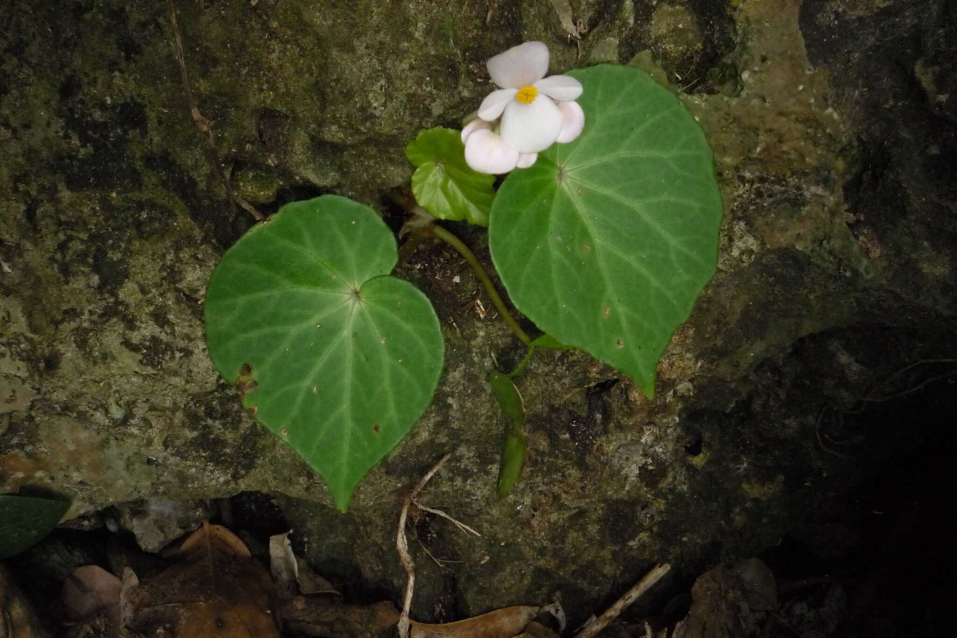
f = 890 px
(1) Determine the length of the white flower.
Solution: 0.029 meters
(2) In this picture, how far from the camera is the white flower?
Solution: 0.185 meters
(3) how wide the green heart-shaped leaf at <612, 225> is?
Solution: 0.064 meters
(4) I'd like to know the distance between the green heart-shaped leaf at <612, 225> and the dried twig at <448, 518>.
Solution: 0.106 meters
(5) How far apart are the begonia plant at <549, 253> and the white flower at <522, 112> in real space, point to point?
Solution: 0.032 meters
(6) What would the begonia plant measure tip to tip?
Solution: 0.119 meters
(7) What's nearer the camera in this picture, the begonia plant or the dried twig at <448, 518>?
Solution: the begonia plant
